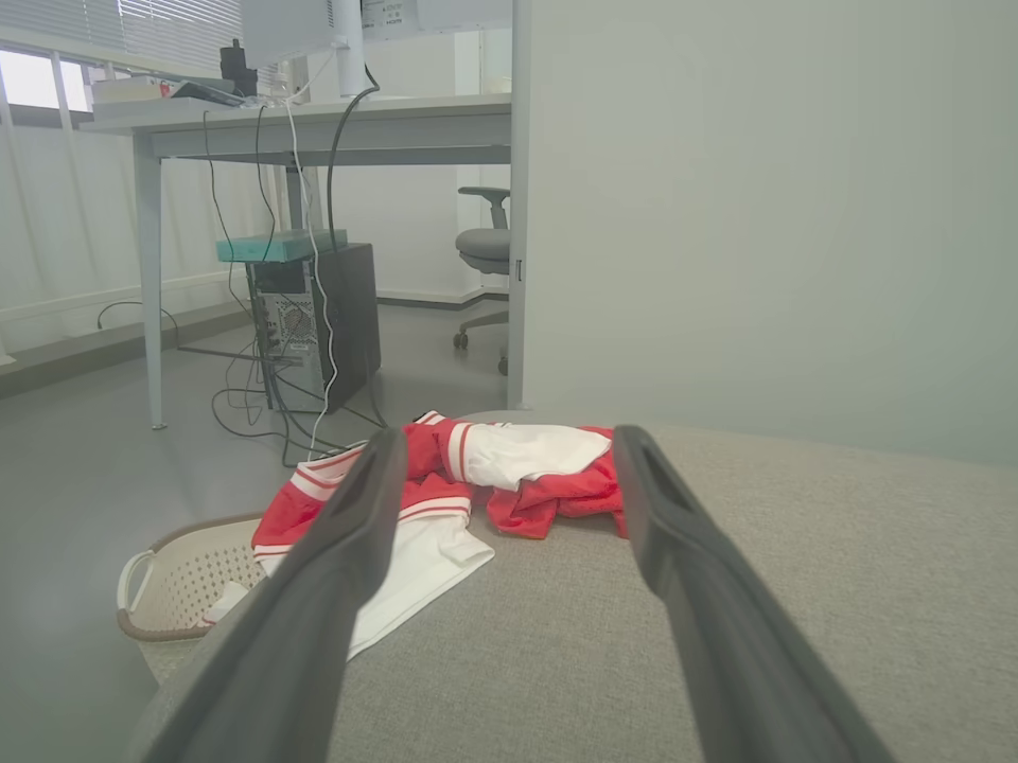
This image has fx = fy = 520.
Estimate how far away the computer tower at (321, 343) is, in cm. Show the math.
Real span ≈ 45.0 cm
Endpoints: (308, 258), (332, 411)
Span in the image = √((332 - 308)² + (411 - 258)²) = 155 px
Depth = focal length × real span / span in the image = 520 × 45.0 / 155 = 151.0 cm
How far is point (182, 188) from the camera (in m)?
2.330
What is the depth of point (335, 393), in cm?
158.3
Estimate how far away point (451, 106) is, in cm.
86.6
